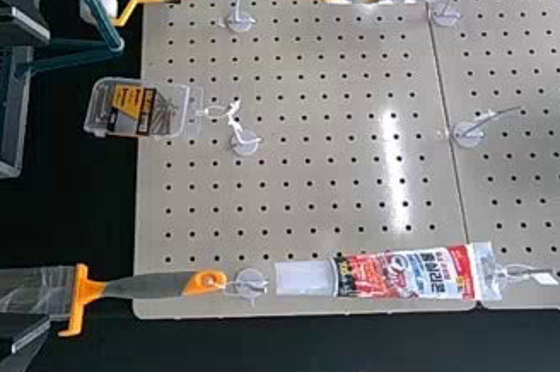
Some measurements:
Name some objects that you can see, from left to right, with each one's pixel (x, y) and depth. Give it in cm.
- yellow handled tool: [149, 285]; 34.3 cm
- clear plastic box: [166, 110]; 38.9 cm
- suction cup hook: [245, 142]; 46.6 cm
- suction cup hook: [250, 284]; 42.7 cm
- silicone sealant tube: [463, 272]; 33.9 cm
- suction cup hook: [466, 133]; 46.1 cm

